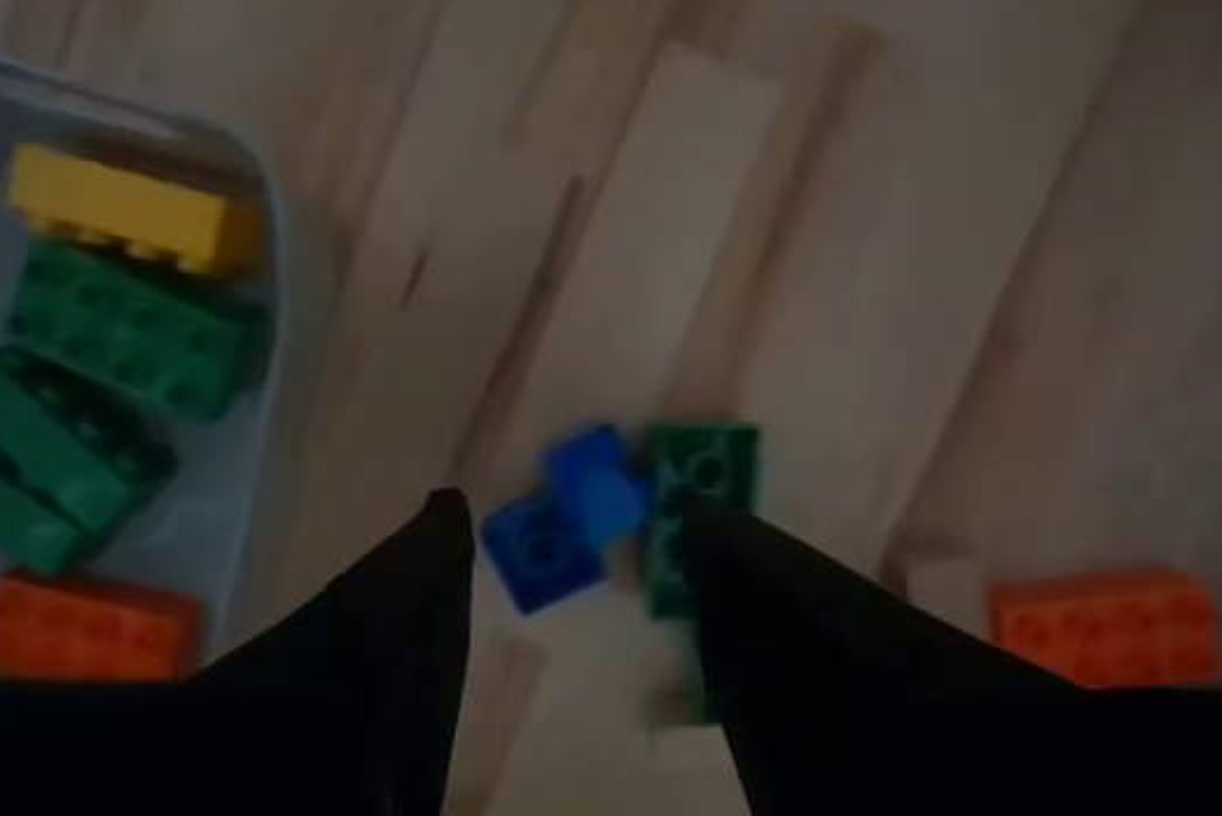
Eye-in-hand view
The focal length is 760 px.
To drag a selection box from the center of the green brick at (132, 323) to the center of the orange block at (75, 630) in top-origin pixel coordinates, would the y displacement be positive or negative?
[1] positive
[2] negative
1
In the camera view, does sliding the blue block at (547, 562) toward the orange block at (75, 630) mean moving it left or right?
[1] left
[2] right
1
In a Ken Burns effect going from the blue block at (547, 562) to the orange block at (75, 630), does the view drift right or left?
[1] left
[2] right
1
